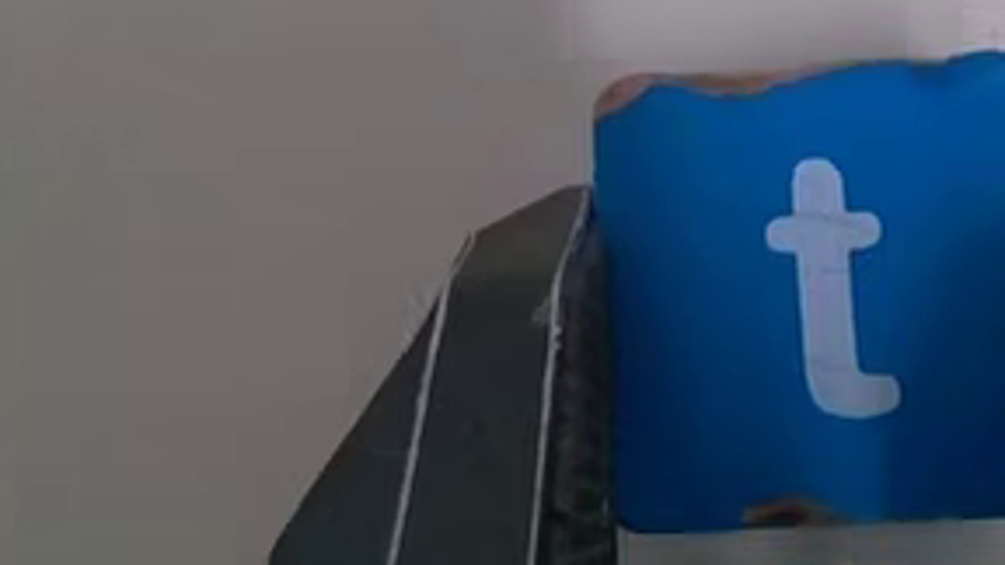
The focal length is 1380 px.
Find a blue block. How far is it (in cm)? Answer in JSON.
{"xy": [828, 238], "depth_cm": 9.2}
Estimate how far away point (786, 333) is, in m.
0.091
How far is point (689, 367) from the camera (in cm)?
9.2
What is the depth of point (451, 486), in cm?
6.5
